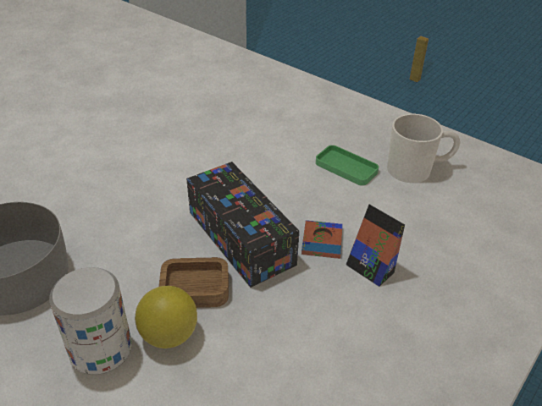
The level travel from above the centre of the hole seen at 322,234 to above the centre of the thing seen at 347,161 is 176 millimeters.
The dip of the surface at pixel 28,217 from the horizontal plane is 88 degrees.
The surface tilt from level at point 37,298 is 83 degrees.
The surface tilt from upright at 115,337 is 0 degrees.
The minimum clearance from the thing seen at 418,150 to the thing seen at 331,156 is 17 millimeters.
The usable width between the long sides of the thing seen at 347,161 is 49 millimeters.
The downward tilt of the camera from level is 41 degrees.
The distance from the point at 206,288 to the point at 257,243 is 93 millimeters.
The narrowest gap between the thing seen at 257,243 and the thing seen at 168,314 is 88 millimeters.
